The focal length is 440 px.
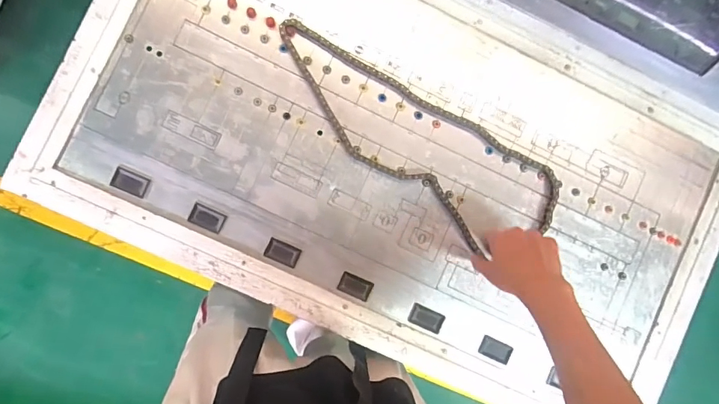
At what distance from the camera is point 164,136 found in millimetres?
621

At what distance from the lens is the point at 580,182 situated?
67.8 centimetres

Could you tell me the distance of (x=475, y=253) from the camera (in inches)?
25.44

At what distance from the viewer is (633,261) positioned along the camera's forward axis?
2.249 ft

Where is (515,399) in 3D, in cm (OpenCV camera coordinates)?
(23.4, 29.8, 66.1)

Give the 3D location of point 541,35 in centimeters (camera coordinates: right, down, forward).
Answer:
(27.3, -25.0, 66.5)

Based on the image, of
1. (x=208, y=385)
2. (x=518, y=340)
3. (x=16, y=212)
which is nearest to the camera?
(x=208, y=385)

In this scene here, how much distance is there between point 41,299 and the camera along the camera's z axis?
1.34 meters

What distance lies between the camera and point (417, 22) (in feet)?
2.18

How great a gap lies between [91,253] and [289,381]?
44.41 inches

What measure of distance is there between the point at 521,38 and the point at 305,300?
50.7 centimetres

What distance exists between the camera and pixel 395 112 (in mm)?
657

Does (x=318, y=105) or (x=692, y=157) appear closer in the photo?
(x=318, y=105)

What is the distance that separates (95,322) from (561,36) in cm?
150.3

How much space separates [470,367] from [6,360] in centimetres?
144.6

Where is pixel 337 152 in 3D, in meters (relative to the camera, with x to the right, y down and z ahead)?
(-0.033, -0.071, 0.640)

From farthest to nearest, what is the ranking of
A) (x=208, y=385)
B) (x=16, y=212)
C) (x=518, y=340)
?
(x=16, y=212) > (x=518, y=340) > (x=208, y=385)

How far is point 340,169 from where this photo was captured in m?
0.64

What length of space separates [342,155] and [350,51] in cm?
15.4

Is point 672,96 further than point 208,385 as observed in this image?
Yes

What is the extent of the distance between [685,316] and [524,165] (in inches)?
13.65

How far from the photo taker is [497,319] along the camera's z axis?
0.66 meters

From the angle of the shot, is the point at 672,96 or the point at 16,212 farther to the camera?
the point at 16,212
